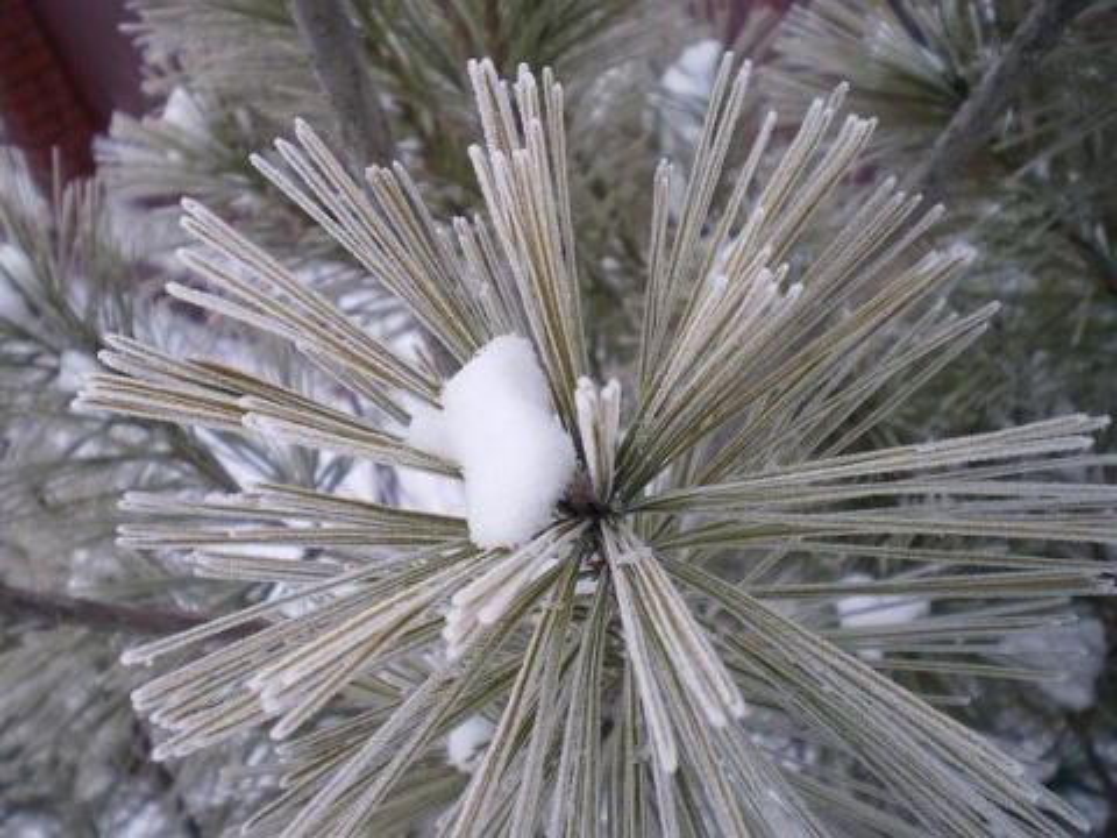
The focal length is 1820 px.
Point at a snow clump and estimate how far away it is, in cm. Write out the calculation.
Pixel: (501, 443)
Edge pixels: (485, 345), (520, 545)
Size in pixels = sqrt((520 - 485)^2 + (545 - 345)^2) = 203 px
Physical size ≈ 3.3 cm
Distance from the camera = focal length * physical size / size in pixels = 1820 * 3.3 / 203 = 29.6 cm
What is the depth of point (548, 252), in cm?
29.3
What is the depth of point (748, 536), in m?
0.32
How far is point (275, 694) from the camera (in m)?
0.26
